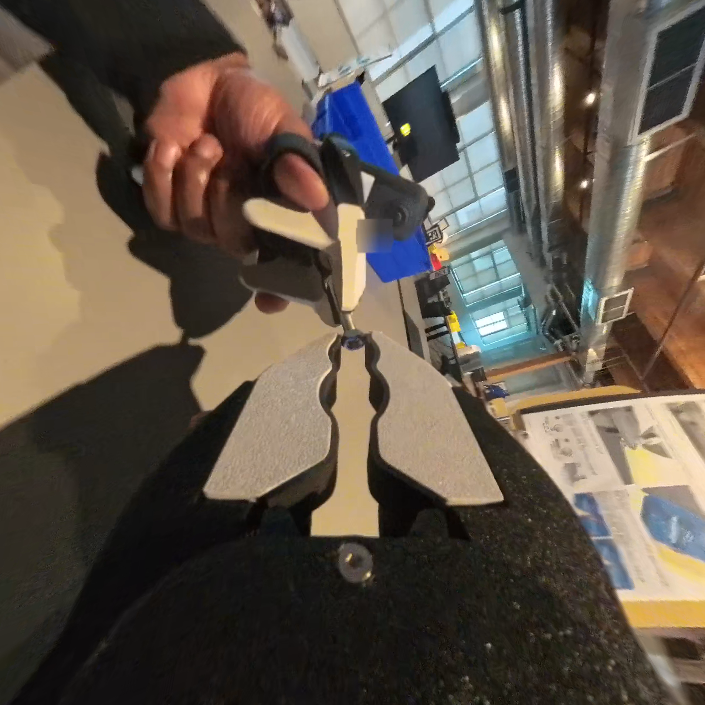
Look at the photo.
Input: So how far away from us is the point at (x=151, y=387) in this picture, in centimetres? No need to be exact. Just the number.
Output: 16
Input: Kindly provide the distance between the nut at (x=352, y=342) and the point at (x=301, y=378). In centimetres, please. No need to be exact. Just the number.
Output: 5
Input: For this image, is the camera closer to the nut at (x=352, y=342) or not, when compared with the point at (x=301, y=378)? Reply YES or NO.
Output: NO.
